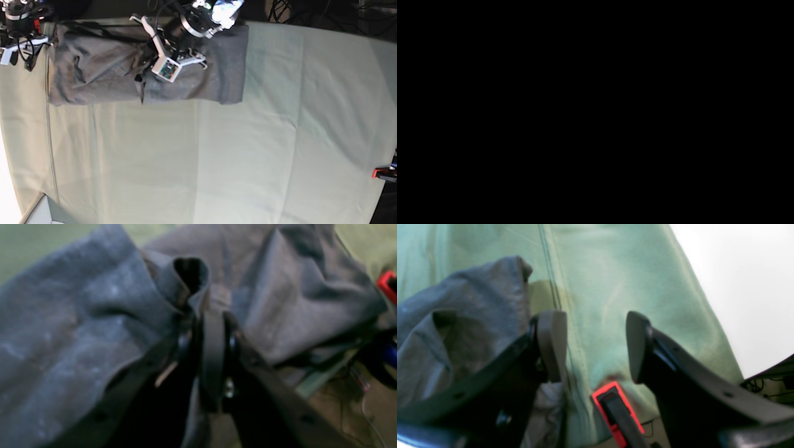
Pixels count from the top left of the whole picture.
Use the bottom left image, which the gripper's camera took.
**Question:** Of the two, the spot at (x=86, y=338) and the spot at (x=169, y=352), which one is farther back?
**Answer:** the spot at (x=86, y=338)

**Question:** distance from the t-shirt at (x=49, y=325) to the spot at (x=371, y=309), in millimeters?
**Answer:** 236 millimetres

**Question:** Determine whether the spot at (x=254, y=272) is positioned farther from the camera than the spot at (x=23, y=378). True or false?
**Answer:** true

**Question:** So how far away from us is the t-shirt at (x=49, y=325) in this picture, in millimeters?
**Answer:** 150 millimetres

**Question:** I want to know how far the spot at (x=184, y=237) is from the camera. Measure in millimeters.
**Answer:** 176 millimetres

**Question:** Say how far the spot at (x=23, y=378) is from the spot at (x=254, y=272). Measure in millimeters.
**Answer:** 172 millimetres

**Question:** Say how far the spot at (x=184, y=237) is from the spot at (x=86, y=338). Measure in millimeters.
**Answer:** 98 millimetres

